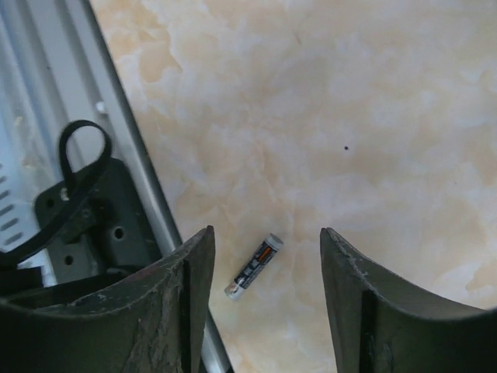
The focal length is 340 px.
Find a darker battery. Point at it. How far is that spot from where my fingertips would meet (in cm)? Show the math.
Where the fingertips would meet: pixel (266, 235), depth ~ 14.9 cm
Darker battery: pixel (255, 268), depth ~ 18.6 cm
Ahead = object depth - fingertip depth = 18.6 - 14.9 = 3.7 cm
Right of the fingertips ~ -0.8 cm
Down from the fingertips ~ 2.4 cm
Total distance = sqrt(ahead**2 + right**2 + down**2) = sqrt(3.7**2 + (-0.8)**2 + 2.4**2) = 4.5 cm
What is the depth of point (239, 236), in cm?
19.6
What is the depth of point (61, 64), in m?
0.235
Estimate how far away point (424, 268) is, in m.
0.170
